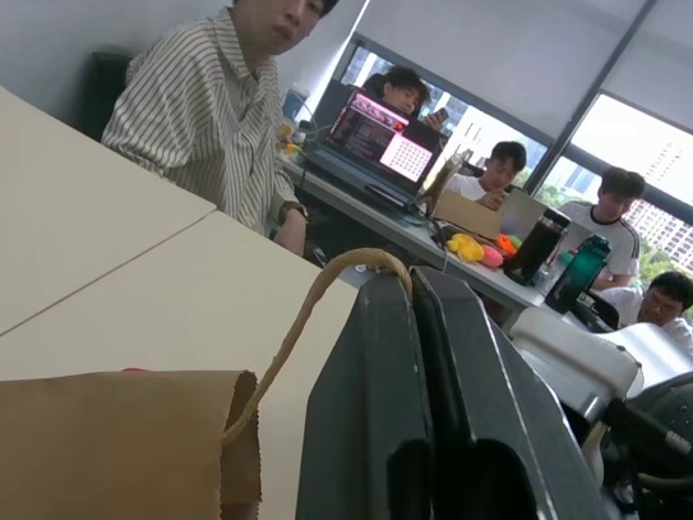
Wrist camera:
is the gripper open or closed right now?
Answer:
It looks closed or very nearly so, with the two dark jaws side by side.
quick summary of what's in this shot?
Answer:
A tilted view of an office with several people around desks, laptops and bottles by the windows, and a gripper next to a brown paper bag in front.
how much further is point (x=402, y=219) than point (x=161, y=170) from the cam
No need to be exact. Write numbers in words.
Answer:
Five hundred eight millimetres
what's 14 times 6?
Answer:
84
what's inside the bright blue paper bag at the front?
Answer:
The bag is brown, not blue, and its contents can't be seen.
